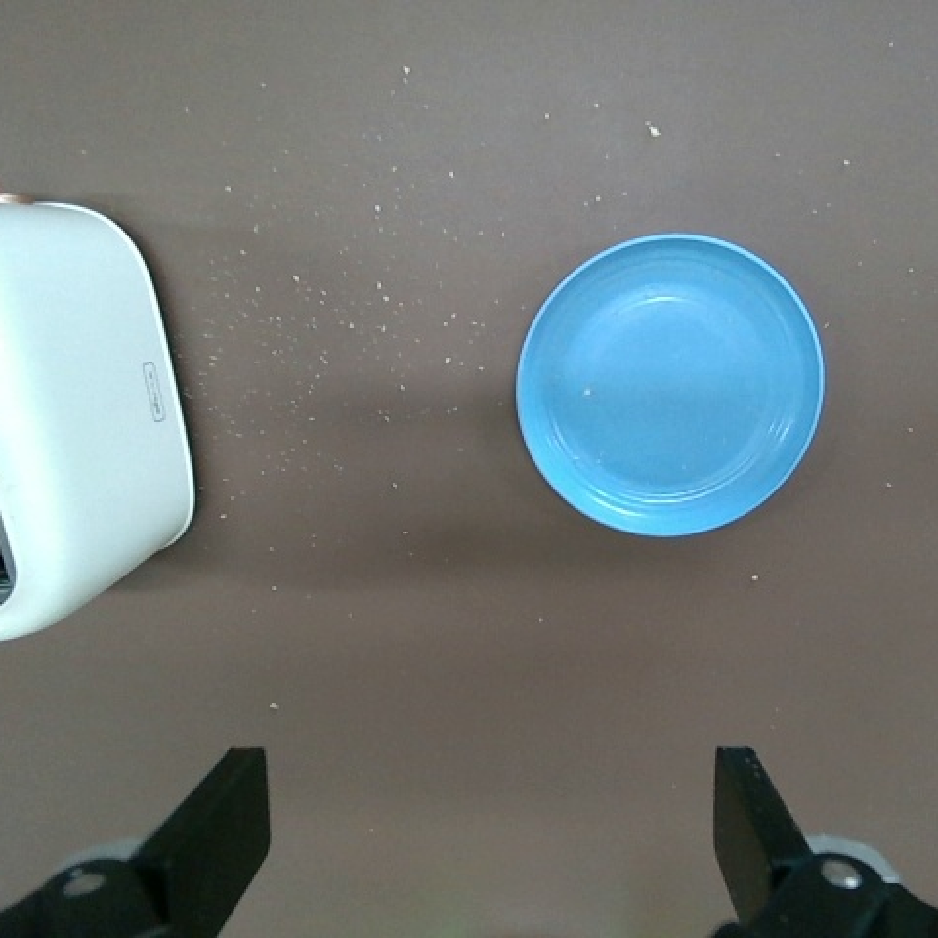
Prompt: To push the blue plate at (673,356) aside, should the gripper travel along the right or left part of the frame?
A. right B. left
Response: A

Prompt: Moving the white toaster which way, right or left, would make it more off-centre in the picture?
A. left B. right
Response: A

